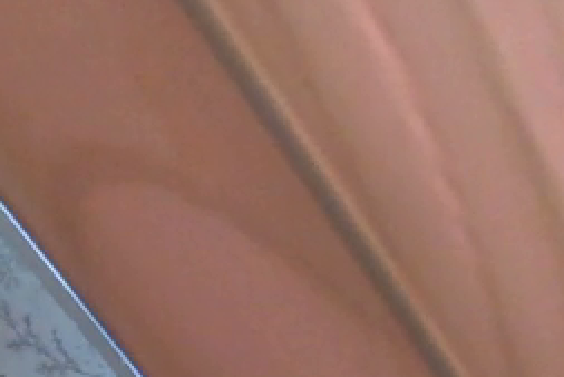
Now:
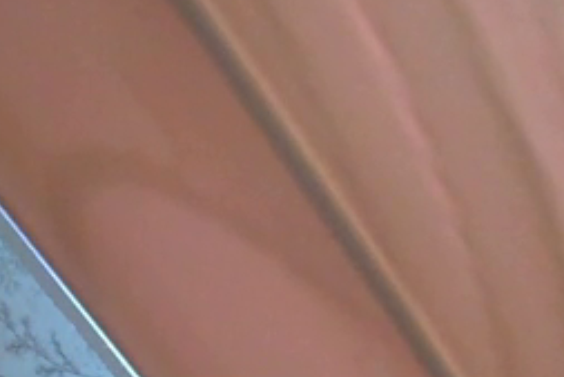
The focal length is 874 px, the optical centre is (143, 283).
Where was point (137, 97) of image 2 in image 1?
[139, 92]
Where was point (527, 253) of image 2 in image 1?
[532, 250]
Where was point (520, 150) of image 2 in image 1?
[526, 147]
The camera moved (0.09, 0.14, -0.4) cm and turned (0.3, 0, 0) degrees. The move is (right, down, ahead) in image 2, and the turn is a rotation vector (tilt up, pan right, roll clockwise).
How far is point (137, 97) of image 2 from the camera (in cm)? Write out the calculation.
Match in image 1: (139, 92)
Lens distortion: small
With the camera's turn undone = (139, 92) rotated by (-0.3, 0, 0) degrees = (139, 97)
Disparity in x = 139 - 137 = 2 px, too small to triangulate
Estimated depth ≈ 54.3 cm
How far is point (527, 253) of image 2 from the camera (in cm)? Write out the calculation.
Match in image 1: (532, 250)
Lens distortion: small
With the camera's turn undone = (532, 250) rotated by (-0.3, 0, 0) degrees = (532, 255)
Disparity in x = 532 - 527 = 5 px, too small to triangulate
Estimated depth ≈ 52.6 cm
